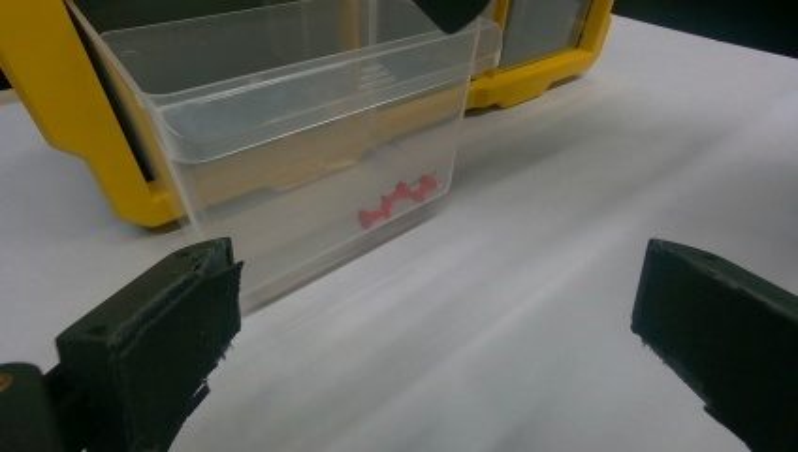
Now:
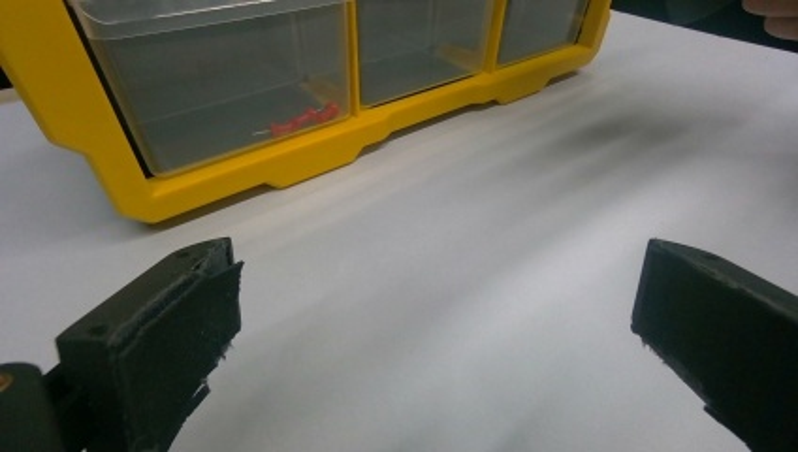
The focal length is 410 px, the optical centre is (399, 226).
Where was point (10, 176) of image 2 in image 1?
[8, 177]
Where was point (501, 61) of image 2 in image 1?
[503, 64]
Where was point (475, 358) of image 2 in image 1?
[477, 365]
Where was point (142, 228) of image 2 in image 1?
[140, 232]
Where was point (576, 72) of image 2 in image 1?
[578, 76]
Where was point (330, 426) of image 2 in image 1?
[331, 434]
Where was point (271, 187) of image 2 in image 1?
[273, 191]
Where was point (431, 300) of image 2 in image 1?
[433, 306]
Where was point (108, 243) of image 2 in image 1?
[107, 247]
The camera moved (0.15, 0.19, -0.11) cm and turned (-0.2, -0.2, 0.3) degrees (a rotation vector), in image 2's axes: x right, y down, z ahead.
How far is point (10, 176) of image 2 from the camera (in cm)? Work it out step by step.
Same point in image 1: (8, 177)
Lens distortion: small
Without the rotation = (8, 177) rotated by (0.2, 0.2, -0.3) degrees = (10, 178)
Disparity in y = 178 - 176 = 2 px, too small to triangulate
Depth by eye ≈ 24.0 cm
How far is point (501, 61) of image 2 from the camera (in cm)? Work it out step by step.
Same point in image 1: (503, 64)
Lens distortion: small
Without the rotation = (503, 64) rotated by (0.2, 0.2, -0.3) degrees = (504, 62)
Disparity in x = 504 - 501 = 3 px, too small to triangulate
Depth by eye ≈ 31.5 cm
